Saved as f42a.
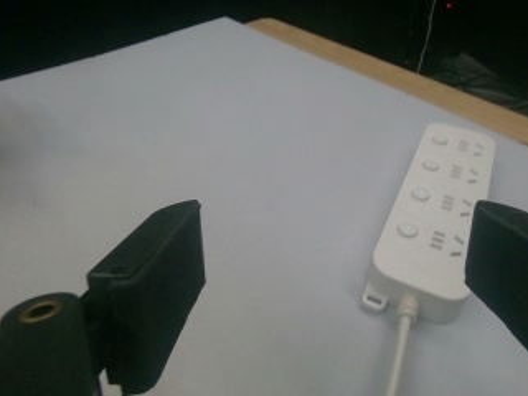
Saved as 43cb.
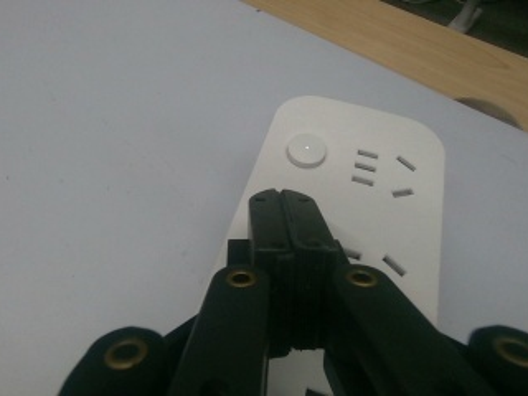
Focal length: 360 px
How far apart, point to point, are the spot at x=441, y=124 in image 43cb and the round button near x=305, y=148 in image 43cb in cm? 9.7 cm.
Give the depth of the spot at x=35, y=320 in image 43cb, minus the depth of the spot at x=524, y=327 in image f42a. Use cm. 5.3 cm.
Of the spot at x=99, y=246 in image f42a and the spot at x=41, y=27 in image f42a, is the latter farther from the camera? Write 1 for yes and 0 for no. 1
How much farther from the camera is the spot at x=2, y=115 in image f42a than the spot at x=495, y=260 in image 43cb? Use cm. 30.3 cm.
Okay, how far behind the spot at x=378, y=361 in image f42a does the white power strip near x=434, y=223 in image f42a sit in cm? 3.6 cm.
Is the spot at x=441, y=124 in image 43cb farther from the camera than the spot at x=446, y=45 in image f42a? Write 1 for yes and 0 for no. 0
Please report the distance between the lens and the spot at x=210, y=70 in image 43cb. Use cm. 20.4 cm.
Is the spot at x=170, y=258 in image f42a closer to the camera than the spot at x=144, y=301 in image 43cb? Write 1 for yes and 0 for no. 1
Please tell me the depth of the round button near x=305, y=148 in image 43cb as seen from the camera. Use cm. 13.4 cm.
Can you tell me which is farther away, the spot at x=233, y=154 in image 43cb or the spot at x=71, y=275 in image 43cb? The spot at x=233, y=154 in image 43cb.
